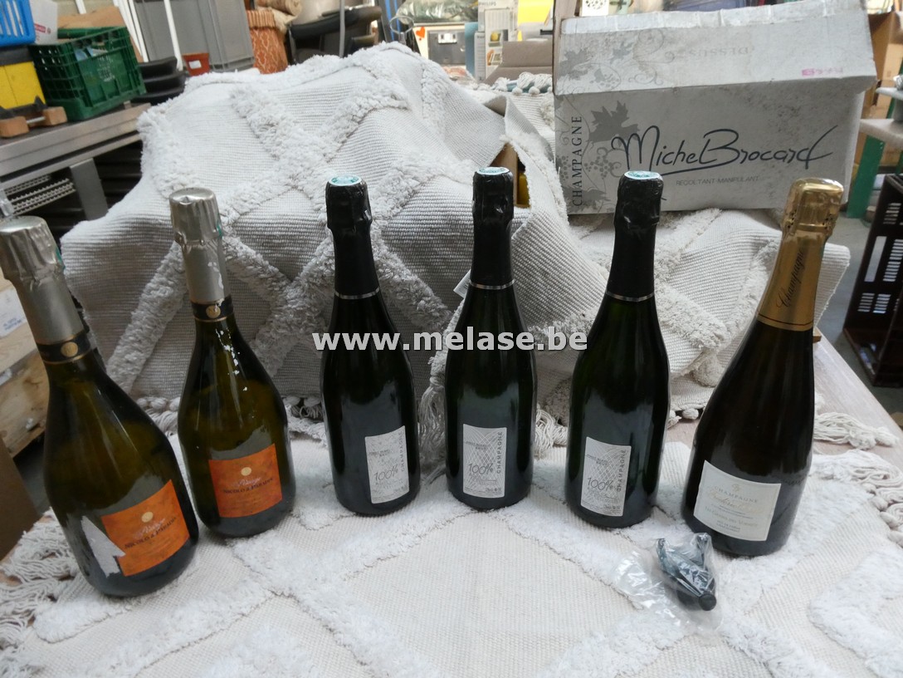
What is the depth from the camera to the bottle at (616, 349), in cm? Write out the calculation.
Edges: (634, 171), (610, 529)
True size across the view: about 31.4 cm
Size in the image = sqrt((634 - 610)^2 + (529 - 171)^2) = 359 px
Focal length: about 630 px
Distance = focal length * true size / size in the image = 630 * 31.4 / 359 = 55.1 cm
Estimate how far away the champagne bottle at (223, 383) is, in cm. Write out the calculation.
Edges: (184, 189), (254, 535)
True size across the view: about 31.3 cm
Size in the image = sqrt((254 - 184)^2 + (535 - 189)^2) = 353 px
Distance = focal length * true size / size in the image = 630 * 31.3 / 353 = 55.9 cm
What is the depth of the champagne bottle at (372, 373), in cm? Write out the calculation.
Edges: (347, 176), (381, 516)
True size across the view: about 31.4 cm
Size in the image = sqrt((381 - 347)^2 + (516 - 176)^2) = 342 px
Distance = focal length * true size / size in the image = 630 * 31.4 / 342 = 57.8 cm
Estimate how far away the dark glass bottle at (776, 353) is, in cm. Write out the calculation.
Edges: (806, 179), (731, 555)
True size across the view: about 31.5 cm
Size in the image = sqrt((806 - 731)^2 + (555 - 179)^2) = 383 px
Distance = focal length * true size / size in the image = 630 * 31.5 / 383 = 51.8 cm
